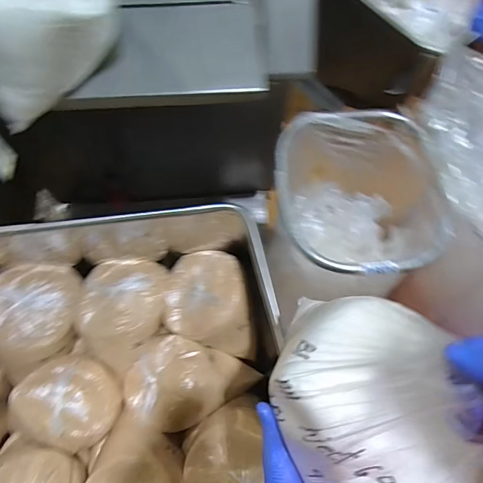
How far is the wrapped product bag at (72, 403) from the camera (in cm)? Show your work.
Endpoints: (8, 403), (122, 403)
Physical size ≈ 27.5 cm
Apparent size = 122 - 8 = 114 px
Focal length ≈ 390 px
Distance = focal length * physical size / apparent size = 390 * 27.5 / 114 = 94.1 cm
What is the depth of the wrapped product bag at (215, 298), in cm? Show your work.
Endpoints: (217, 250), (218, 349)
Physical size ≈ 25.7 cm
Apparent size = sqrt((218 - 217)^2 + (349 - 250)^2) = 99 px
Distance = focal length * physical size / apparent size = 390 * 25.7 / 99 = 101.2 cm
